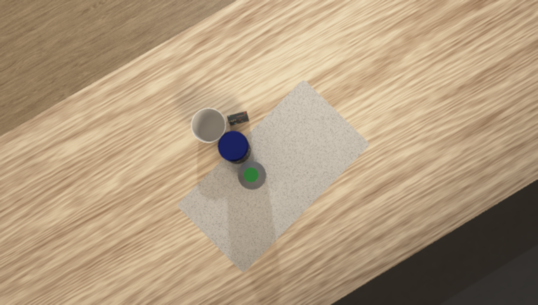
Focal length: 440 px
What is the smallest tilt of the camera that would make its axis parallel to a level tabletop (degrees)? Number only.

86

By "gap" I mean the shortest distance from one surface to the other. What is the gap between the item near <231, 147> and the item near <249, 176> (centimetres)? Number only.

1.0

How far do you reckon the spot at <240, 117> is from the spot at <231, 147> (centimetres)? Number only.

9.5

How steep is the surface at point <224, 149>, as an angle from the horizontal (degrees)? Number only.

1

